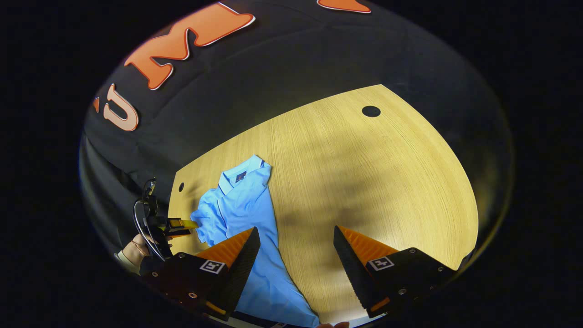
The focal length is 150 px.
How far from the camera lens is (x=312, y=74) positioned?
1.121ft

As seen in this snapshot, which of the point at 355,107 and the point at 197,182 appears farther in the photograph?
the point at 197,182

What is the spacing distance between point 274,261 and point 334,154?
0.974 ft

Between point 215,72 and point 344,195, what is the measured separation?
45.6 centimetres

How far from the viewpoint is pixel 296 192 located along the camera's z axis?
0.315 metres

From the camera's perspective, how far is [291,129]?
0.430 m

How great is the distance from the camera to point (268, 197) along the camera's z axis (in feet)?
1.083

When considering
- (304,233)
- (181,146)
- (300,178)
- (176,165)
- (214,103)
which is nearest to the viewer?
(304,233)

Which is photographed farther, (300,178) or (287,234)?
(300,178)

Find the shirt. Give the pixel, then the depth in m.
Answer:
[246,223], 0.314 m

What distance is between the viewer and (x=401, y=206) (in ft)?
0.663

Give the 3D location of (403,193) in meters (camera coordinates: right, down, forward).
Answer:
(0.207, 0.054, 0.212)

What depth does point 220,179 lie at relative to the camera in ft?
1.415

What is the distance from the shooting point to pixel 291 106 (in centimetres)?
46.7

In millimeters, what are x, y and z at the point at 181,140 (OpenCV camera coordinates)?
(-460, -126, 472)

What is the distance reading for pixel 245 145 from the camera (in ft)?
1.607

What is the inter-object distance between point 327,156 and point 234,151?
33.5 cm

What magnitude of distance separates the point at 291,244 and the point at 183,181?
2.101 ft
